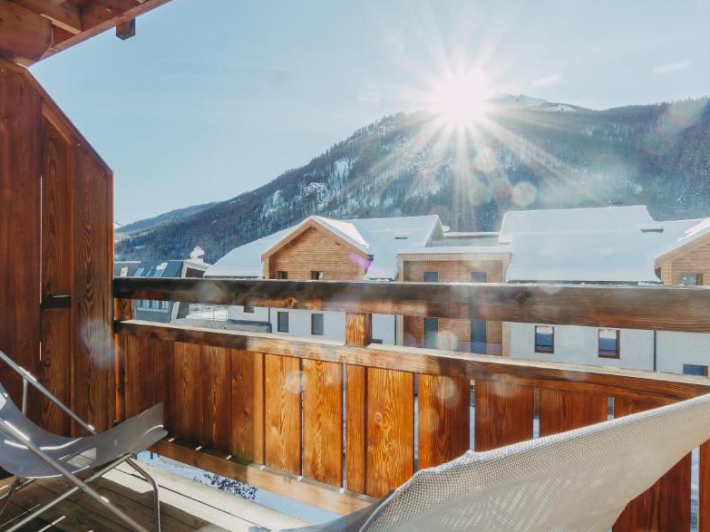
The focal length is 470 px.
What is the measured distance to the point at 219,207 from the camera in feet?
80.5

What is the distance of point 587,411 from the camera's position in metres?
1.31

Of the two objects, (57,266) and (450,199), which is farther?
(450,199)

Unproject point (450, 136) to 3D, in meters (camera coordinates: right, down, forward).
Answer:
(5.23, -7.08, 25.49)

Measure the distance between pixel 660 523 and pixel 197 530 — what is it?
5.06 ft

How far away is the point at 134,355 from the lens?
8.01 feet

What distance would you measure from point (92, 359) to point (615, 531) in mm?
2377

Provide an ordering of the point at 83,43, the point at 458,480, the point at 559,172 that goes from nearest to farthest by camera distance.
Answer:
the point at 458,480, the point at 83,43, the point at 559,172

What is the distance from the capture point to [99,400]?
244 cm

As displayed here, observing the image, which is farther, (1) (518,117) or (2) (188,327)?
(1) (518,117)

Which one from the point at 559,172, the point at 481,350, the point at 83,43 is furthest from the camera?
the point at 559,172

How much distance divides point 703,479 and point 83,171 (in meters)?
2.70

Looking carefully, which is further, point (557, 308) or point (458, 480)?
point (557, 308)

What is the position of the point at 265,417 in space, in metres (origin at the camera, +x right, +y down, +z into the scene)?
(-0.38, 0.64, 1.97)

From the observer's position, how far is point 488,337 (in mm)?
15461

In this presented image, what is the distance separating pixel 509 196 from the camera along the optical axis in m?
20.7

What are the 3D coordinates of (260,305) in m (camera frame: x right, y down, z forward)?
(-0.36, 0.16, 1.82)

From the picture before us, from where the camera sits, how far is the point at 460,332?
1415 cm

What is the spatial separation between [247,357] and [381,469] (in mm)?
740

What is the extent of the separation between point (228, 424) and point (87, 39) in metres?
2.18

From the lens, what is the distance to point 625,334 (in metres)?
11.1

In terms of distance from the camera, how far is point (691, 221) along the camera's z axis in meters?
15.1

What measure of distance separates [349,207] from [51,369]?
75.7ft
